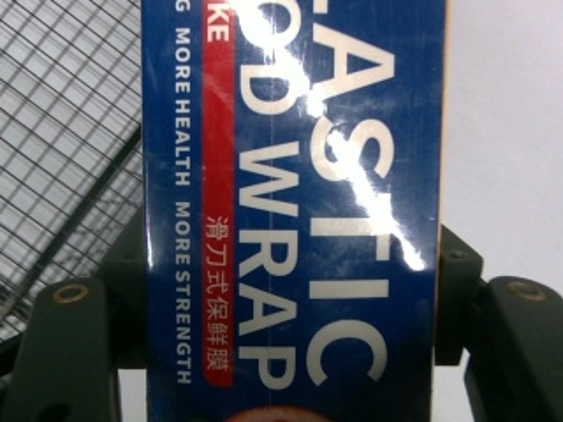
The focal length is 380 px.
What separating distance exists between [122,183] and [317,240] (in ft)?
0.589

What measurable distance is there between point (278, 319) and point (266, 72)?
0.135 ft

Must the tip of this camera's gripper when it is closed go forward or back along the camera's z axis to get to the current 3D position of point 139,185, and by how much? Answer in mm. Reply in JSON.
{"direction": "forward", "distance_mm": 107}

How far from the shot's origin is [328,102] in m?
0.063

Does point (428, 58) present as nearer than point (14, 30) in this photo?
Yes

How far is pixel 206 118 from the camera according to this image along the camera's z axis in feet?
0.203

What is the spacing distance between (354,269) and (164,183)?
0.115 feet

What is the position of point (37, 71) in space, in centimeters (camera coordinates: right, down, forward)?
(-14.1, -8.1, 21.0)

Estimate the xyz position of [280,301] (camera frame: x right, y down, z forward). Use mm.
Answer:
(0, 15, 65)

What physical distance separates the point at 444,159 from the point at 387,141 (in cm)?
18.7

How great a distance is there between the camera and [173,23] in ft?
0.198

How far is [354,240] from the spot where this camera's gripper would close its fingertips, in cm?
4.9

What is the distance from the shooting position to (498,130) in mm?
235

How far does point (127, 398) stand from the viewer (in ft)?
0.707

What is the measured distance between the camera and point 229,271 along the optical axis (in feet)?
0.211

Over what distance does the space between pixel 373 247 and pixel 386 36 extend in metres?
0.034

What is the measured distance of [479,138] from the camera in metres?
0.234

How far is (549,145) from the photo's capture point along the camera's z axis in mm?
238

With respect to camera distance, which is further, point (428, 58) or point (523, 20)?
point (523, 20)

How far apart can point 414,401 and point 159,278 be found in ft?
0.163

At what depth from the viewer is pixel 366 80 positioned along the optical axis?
63 mm

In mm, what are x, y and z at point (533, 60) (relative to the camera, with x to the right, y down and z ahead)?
(150, -90, 238)

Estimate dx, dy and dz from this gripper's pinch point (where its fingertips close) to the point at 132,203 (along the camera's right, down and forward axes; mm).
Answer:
(-86, -11, 100)

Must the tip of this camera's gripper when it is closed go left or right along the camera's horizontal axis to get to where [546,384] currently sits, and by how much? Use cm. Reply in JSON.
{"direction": "right", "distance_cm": 3.3}

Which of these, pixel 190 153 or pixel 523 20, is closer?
pixel 190 153
